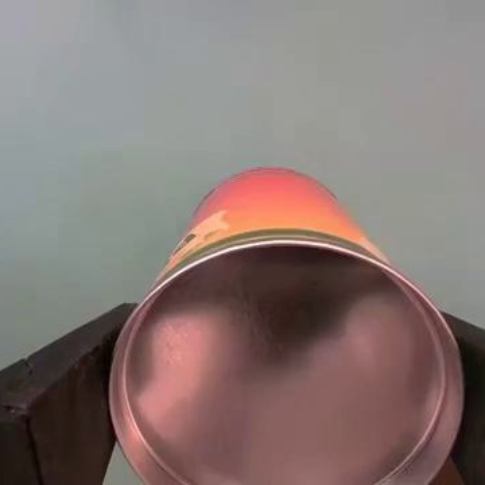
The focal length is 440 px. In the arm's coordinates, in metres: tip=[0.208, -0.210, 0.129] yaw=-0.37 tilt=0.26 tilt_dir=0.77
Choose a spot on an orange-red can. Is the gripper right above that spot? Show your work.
Orange-red can: at (286, 324)
Where the gripper would land: (274, 323)
Gap right in the image ≈ -0.001 m
Gap up in the image ≈ 0.005 m
Image right, in the arm's axes = (cos(yaw), sin(yaw)) = (cos(-0.37), sin(-0.37)) = (0.932, -0.362)
Image up, in the arm's axes = (-sin(yaw), cos(yaw)) = (0.362, 0.932)
Move = gap right · image right + gap up · image up = -0.001 · (0.932, -0.362) + 0.005 · (0.362, 0.932) = (0.001, 0.005) m
Goal = tip + move = (0.208, -0.210) + (0.001, 0.005) = (0.209, -0.205) m
Distance to move = √(0.001² + 0.005²) = 0.005 m
Lined up (within 0.02 m)? 0.005 < 0.02, so yes
